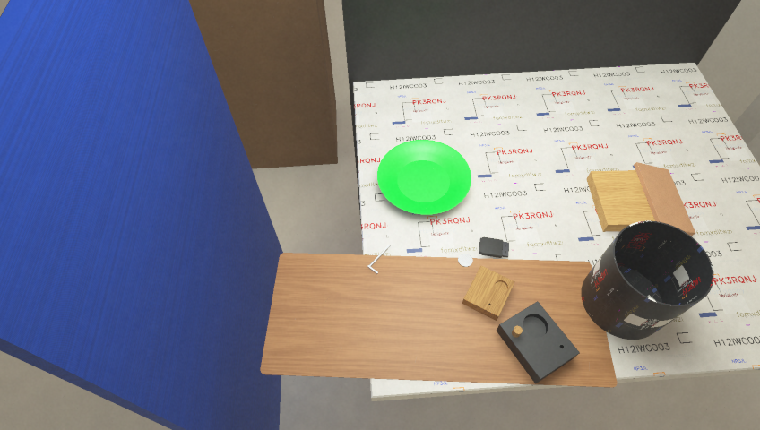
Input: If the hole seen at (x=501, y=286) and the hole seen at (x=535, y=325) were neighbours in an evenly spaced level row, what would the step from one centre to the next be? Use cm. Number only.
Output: 8
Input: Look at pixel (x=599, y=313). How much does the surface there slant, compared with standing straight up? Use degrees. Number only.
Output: 1
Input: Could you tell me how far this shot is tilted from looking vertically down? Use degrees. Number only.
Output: 33
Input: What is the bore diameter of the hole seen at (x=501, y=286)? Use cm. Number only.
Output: 2
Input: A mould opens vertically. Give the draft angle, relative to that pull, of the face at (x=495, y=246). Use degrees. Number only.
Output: 90
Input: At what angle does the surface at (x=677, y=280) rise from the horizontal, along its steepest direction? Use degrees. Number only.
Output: 89
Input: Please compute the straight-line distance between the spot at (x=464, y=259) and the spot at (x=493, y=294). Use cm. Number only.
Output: 9
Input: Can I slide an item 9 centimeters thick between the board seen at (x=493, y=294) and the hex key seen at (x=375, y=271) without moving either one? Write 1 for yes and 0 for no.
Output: 1
